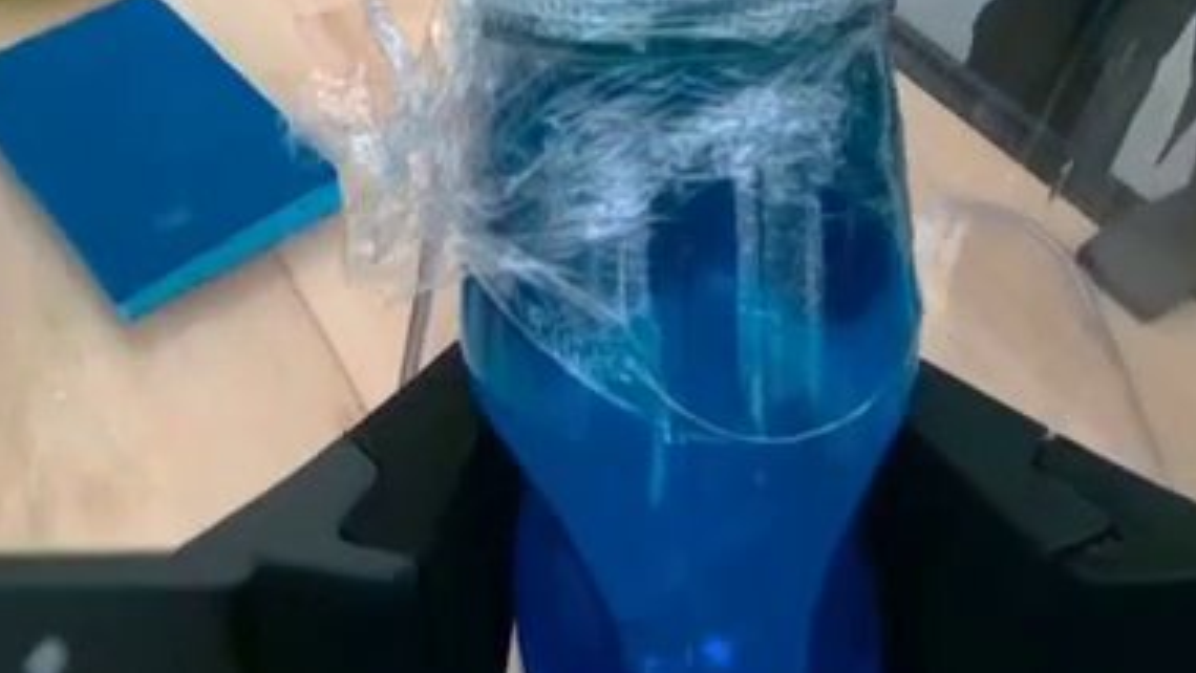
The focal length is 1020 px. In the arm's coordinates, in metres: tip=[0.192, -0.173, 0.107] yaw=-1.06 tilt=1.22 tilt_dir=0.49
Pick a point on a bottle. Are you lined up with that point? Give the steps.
Bottle: pixel (671, 209)
Where the gripper would land if lowered straight down: (672, 363)
Error right in the image ≈ -0.006 m
Error up in the image ≈ -0.019 m, after correcting for the viewing angle (in raw pixels, the point is above the landing spot)
Image right, in the arm's axes = (cos(yaw), sin(yaw)) = (cos(-1.06), sin(-1.06)) = (0.489, -0.872)
Image up, in the arm's axes = (-sin(yaw), cos(yaw)) = (0.872, 0.489)
Move = error right * image right + error up * image up = -0.006 * (0.489, -0.872) + (-0.019) * (0.872, 0.489) = (-0.020, -0.004) m
Goal = tip + move = (0.192, -0.173) + (-0.020, -0.004) = (0.172, -0.177) m
Length of the move = sqrt((-0.020)^2 + (-0.004)^2) = 0.02040 m
Lined up (within 0.02 m)? 0.02040 >= 0.02, so no
